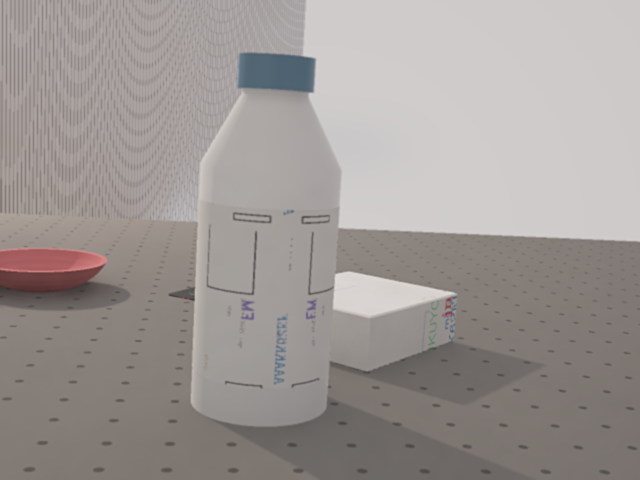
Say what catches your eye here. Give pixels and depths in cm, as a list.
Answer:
- bowl [47, 263]: 55.6 cm

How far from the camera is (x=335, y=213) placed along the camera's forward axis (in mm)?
324

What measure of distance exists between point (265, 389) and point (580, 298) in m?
0.347

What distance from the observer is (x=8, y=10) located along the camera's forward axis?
404.4cm

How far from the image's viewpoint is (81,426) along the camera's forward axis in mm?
307

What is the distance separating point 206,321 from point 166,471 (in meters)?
0.065

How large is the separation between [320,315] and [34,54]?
13.875 ft

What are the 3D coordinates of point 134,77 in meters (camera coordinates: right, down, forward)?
(-1.041, -0.912, 4.713)

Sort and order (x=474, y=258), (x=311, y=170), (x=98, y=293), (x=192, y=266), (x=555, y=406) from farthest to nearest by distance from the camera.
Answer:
1. (x=474, y=258)
2. (x=192, y=266)
3. (x=98, y=293)
4. (x=555, y=406)
5. (x=311, y=170)

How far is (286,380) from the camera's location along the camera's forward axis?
317 millimetres

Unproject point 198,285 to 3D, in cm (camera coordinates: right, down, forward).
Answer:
(-4.7, 1.8, 32.6)

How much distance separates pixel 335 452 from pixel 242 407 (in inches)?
1.63

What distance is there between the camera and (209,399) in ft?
1.060

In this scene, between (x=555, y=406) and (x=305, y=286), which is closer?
(x=305, y=286)

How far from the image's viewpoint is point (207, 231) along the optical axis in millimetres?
317

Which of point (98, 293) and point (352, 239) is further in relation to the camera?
point (352, 239)

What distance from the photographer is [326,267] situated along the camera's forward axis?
0.322m

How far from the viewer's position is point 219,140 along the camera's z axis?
0.318 meters
